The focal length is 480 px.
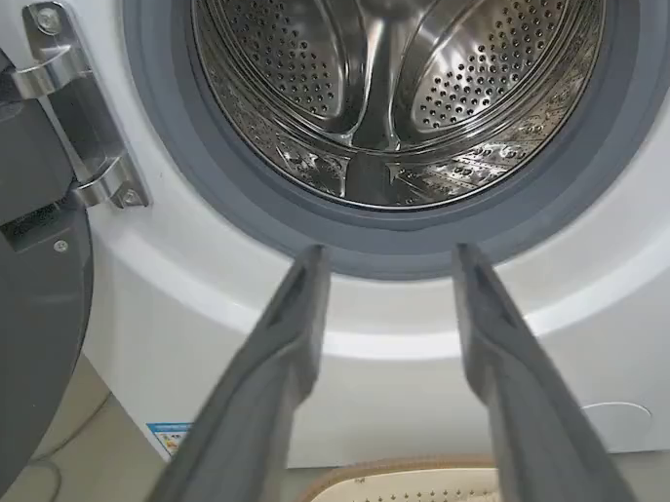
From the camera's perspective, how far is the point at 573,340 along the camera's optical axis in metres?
0.400

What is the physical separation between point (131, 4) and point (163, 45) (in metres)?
0.026

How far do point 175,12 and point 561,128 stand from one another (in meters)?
0.292

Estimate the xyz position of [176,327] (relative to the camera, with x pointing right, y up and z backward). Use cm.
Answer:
(-13.4, -6.4, -43.2)

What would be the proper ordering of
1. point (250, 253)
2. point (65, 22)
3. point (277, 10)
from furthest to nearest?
1. point (277, 10)
2. point (250, 253)
3. point (65, 22)

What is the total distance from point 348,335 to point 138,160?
22.4 cm

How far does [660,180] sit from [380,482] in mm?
356

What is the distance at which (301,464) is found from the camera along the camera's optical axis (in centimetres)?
57.9

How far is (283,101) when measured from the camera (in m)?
0.607

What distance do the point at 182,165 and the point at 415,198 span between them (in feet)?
0.730

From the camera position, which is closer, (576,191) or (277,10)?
(576,191)

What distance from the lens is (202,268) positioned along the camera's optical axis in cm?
41.2

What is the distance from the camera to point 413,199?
1.552 feet

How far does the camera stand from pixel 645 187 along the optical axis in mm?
320

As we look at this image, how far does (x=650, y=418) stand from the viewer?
0.475 meters

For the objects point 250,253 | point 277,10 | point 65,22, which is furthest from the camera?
point 277,10

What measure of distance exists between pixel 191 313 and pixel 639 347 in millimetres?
391

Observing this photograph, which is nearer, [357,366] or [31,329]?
[31,329]

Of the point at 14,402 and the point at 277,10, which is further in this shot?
the point at 277,10

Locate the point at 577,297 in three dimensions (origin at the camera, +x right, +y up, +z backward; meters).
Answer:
(0.206, -0.041, -0.387)

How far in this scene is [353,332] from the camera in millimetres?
443

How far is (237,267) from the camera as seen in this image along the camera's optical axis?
41.0 cm

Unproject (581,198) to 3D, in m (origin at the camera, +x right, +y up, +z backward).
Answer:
(0.179, 0.038, -0.327)
